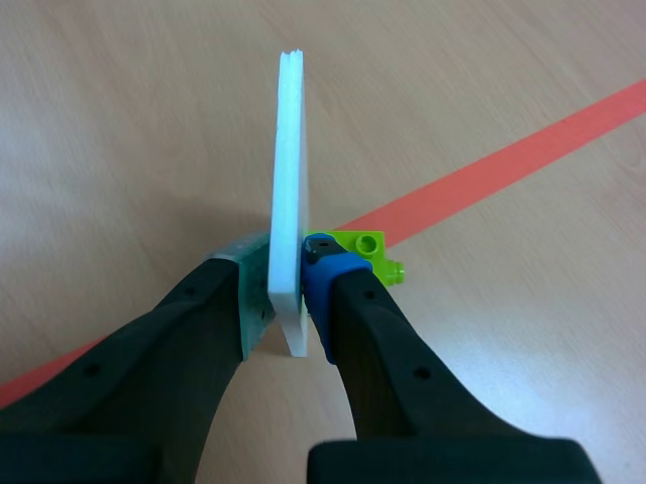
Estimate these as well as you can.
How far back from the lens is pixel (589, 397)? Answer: 6.9 inches
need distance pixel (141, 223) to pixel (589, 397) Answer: 8.6 inches
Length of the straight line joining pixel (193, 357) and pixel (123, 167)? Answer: 5.6 inches
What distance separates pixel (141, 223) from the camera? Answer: 7.2 inches
